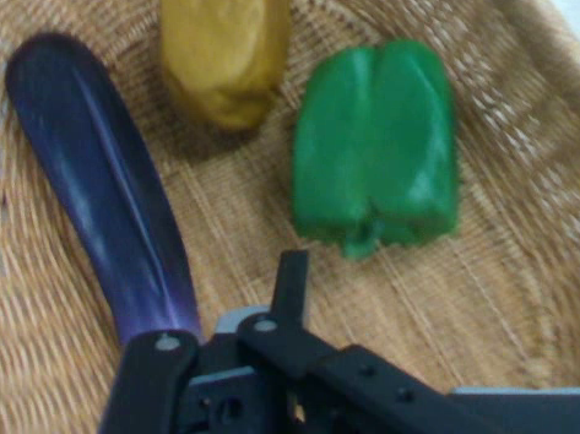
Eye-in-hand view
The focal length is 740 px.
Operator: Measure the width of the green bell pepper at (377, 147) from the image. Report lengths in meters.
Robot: 0.06
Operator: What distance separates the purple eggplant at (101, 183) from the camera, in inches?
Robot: 12
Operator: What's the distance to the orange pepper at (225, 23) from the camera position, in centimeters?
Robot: 30
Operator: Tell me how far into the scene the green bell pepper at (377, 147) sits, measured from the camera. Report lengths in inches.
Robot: 11
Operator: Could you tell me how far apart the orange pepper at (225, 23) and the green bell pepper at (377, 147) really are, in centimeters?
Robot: 8
